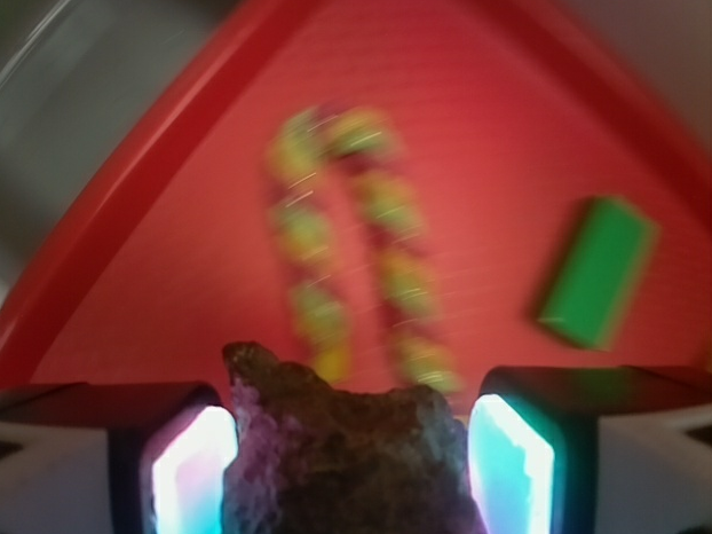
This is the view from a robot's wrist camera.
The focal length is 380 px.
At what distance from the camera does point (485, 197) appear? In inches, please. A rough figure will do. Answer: ~7 in
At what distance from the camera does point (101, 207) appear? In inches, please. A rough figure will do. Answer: ~5 in
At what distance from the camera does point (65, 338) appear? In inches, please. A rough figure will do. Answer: ~5 in
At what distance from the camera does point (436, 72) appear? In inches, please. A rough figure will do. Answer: ~7 in
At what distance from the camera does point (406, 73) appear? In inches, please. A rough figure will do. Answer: ~6 in
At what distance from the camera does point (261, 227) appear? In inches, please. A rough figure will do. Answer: ~6 in
